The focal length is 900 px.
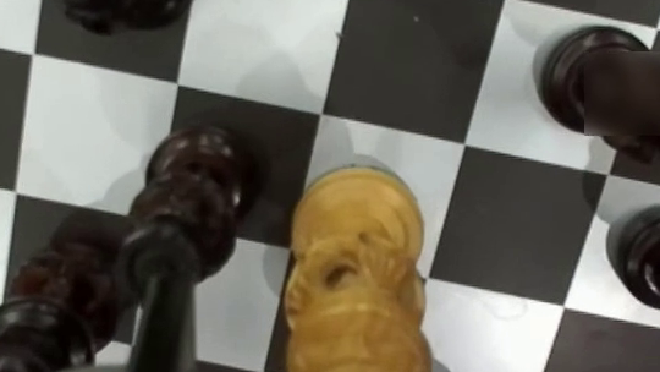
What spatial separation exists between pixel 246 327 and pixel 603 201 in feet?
0.34

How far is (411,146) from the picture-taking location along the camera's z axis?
0.24 meters

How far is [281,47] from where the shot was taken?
0.774 ft

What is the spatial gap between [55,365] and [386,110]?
4.21 inches

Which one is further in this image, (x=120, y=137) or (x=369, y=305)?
(x=120, y=137)

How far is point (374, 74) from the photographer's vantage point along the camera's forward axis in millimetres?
238

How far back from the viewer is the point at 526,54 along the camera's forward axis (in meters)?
0.24

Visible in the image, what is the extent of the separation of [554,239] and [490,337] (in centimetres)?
3.4

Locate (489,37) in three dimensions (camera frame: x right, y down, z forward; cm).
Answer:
(4.1, -3.8, 23.5)

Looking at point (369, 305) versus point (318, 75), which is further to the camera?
point (318, 75)

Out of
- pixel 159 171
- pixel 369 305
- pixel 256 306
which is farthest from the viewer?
pixel 256 306

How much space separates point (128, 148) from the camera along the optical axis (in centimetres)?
24.3

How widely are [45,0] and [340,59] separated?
0.258ft

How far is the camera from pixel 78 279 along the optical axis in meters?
0.23

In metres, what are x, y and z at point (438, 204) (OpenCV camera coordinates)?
(0.029, 0.005, 0.248)

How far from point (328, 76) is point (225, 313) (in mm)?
75

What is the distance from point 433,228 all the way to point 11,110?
0.393 feet

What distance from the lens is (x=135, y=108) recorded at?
240mm

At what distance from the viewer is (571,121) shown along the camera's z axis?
0.23m

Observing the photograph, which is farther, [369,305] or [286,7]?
[286,7]

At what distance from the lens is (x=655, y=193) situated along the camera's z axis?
24.7 centimetres

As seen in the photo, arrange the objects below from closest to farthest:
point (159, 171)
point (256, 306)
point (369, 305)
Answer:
point (369, 305) < point (159, 171) < point (256, 306)

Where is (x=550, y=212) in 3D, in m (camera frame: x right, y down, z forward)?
(0.060, 0.007, 0.248)
